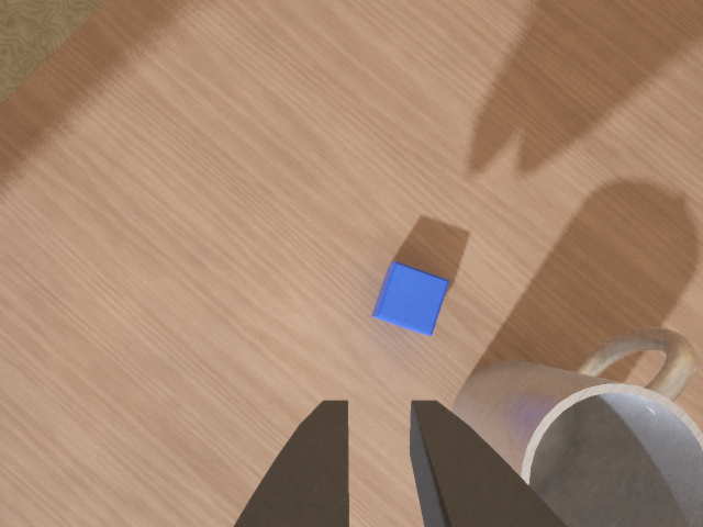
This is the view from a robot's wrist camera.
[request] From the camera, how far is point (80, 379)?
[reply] 0.25 metres from the camera.
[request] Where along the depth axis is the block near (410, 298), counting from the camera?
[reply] 0.23 metres, roughly.
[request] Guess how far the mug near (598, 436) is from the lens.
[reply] Its depth is about 0.23 metres.
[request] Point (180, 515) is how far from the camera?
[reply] 0.24 metres.
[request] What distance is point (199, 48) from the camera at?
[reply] That's 0.27 metres.
